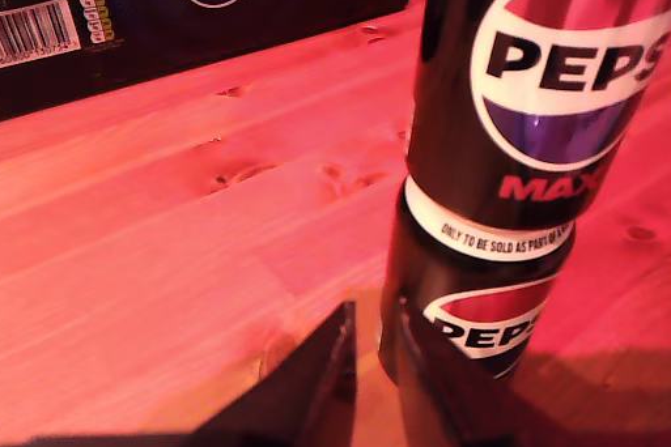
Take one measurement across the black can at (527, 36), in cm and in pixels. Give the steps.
True span ≈ 5.8 cm
Edge pixels: (424, 21), (661, 56)
Span in pixels = √((661 − 424)² + (56 − 21)²) = 240 px
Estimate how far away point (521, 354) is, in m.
0.241
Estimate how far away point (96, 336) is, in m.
0.278
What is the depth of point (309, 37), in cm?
49.7
